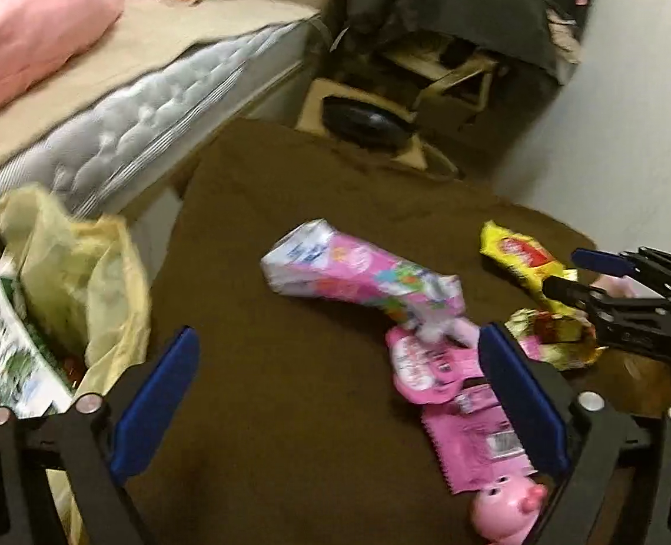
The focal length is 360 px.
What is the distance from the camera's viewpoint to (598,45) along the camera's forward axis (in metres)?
0.827

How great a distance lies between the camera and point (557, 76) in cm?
81.8

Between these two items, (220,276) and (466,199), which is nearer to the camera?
(220,276)

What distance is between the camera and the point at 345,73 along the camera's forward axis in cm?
143.5

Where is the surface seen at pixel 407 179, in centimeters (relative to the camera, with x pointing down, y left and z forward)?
(-8.8, -6.9, 33.0)

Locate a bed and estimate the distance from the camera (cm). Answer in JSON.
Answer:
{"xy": [117, 92], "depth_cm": 32.1}

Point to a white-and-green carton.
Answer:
(5, 345)

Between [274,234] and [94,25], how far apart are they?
0.444 metres

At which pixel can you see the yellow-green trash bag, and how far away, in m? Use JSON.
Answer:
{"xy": [64, 280], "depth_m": 0.176}

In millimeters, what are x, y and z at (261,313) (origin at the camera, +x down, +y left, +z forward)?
(23, 41, 197)

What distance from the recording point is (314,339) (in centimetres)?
19.7

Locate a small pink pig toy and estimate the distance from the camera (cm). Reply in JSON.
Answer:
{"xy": [505, 509], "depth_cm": 12.9}

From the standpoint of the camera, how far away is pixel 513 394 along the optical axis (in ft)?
0.281

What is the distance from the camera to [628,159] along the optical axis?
0.685 meters

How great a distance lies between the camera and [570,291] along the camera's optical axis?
0.220 metres

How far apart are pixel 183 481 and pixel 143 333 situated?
6.8cm

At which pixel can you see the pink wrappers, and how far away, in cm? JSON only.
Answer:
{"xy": [458, 404], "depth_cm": 18.3}

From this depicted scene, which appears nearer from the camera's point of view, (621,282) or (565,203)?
(621,282)

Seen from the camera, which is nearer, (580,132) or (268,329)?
(268,329)

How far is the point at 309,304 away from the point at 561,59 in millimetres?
1377

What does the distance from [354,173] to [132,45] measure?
42.5cm

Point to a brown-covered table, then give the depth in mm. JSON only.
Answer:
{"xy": [294, 386], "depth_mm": 175}

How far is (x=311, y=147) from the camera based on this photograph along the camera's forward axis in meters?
0.308
